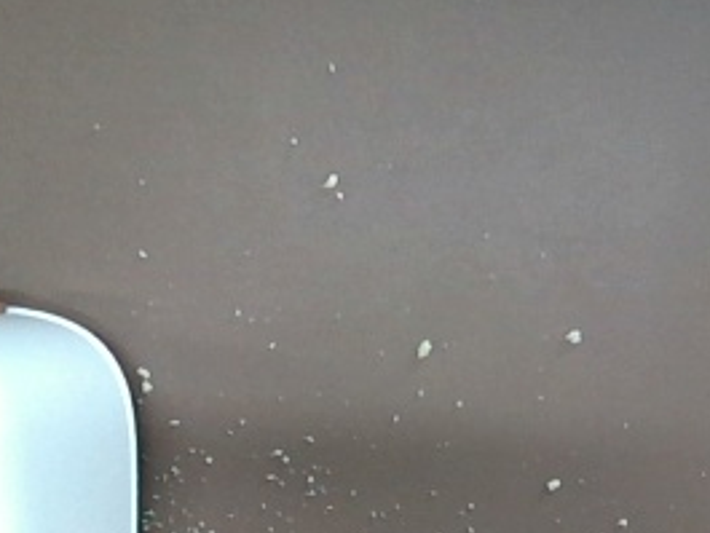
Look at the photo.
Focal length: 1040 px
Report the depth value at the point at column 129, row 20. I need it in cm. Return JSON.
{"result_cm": 48.1}
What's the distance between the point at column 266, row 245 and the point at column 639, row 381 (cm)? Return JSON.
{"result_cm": 18.1}
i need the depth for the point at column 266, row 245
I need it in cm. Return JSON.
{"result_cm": 47.6}
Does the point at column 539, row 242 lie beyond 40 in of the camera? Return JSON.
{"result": false}
